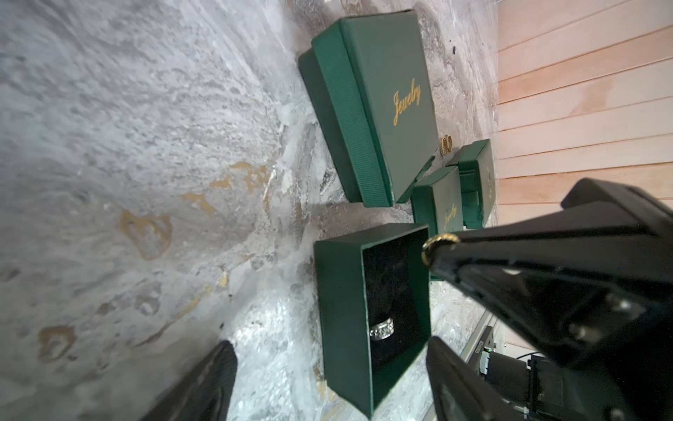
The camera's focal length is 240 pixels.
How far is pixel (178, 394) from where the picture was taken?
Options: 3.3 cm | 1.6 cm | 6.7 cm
6.7 cm
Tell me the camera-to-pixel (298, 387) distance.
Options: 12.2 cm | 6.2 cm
12.2 cm
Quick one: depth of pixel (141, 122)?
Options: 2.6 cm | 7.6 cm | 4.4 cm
7.6 cm
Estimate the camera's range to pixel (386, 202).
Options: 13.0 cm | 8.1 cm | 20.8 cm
13.0 cm
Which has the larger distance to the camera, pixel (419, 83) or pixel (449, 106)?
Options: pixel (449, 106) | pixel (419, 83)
pixel (449, 106)
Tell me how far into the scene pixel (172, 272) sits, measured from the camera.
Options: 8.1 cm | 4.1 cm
8.1 cm
